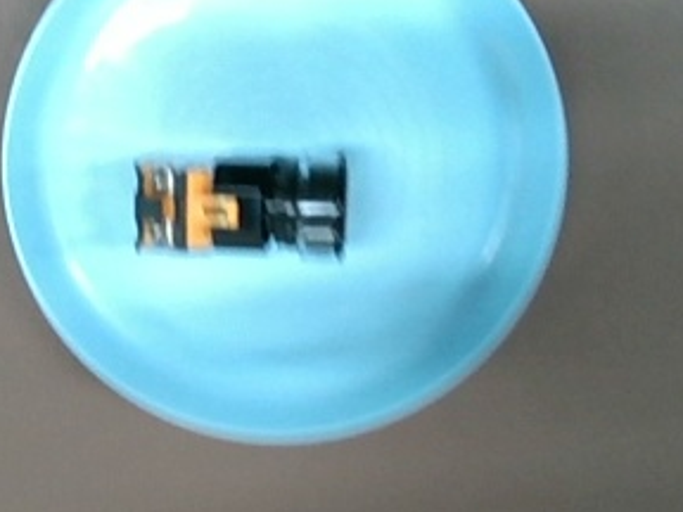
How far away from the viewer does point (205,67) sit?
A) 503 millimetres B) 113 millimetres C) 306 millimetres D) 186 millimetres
C

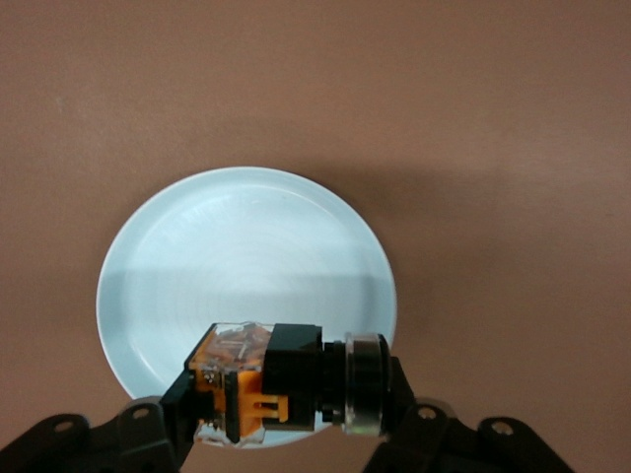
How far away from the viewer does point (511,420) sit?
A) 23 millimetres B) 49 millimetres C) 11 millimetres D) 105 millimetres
D

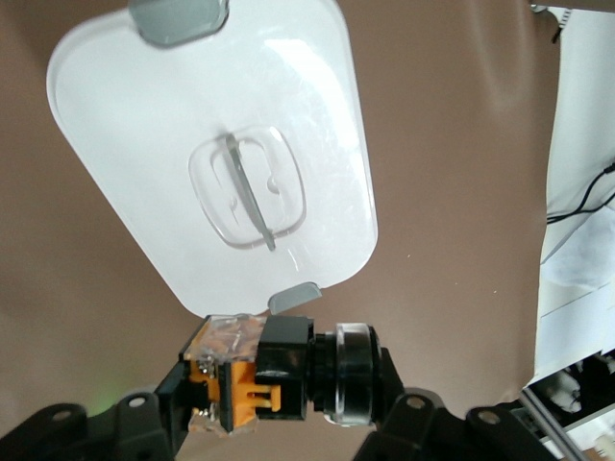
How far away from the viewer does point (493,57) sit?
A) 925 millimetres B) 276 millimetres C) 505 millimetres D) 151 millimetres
C

